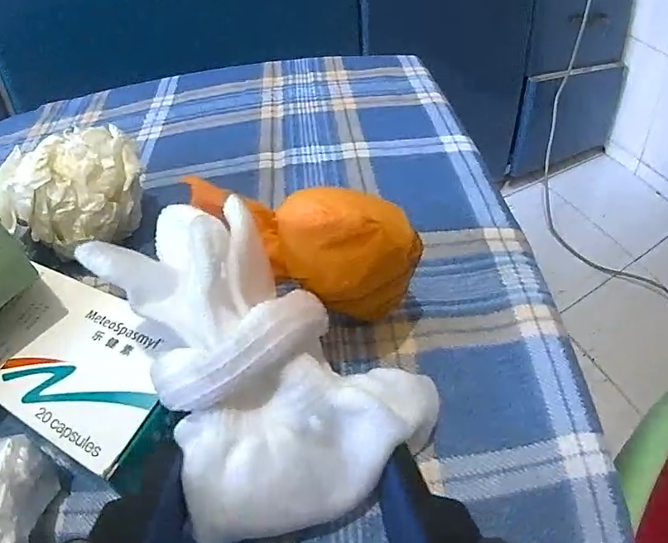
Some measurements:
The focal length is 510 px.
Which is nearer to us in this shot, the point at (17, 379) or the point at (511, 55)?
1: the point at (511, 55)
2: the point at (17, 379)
2
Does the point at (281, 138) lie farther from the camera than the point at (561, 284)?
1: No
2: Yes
1
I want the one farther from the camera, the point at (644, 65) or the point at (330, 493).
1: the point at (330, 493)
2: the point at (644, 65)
2
